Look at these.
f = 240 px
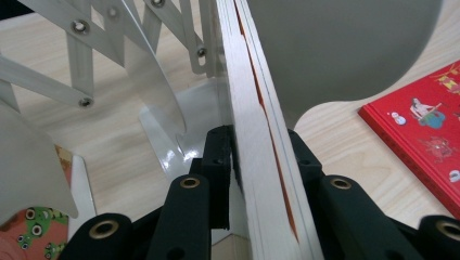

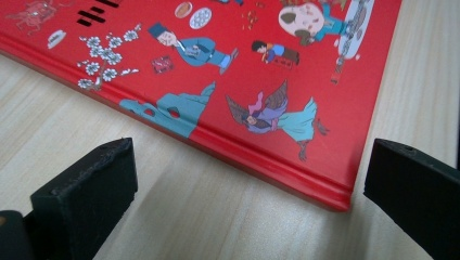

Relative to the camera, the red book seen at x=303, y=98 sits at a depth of 110 millimetres.
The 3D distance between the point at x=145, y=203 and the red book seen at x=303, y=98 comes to 84 millimetres.
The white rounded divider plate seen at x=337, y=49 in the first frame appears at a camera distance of 91 millimetres.
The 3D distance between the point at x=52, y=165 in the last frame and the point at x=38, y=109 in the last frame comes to 33 millimetres.
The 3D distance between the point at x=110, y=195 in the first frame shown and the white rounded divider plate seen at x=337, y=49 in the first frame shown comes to 184 millimetres.
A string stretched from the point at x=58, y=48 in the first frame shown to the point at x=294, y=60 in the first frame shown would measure 282 millimetres.
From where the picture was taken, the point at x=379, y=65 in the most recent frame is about 117 millimetres away.
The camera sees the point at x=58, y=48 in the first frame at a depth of 268 millimetres.
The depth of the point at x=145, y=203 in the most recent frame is 99 millimetres.
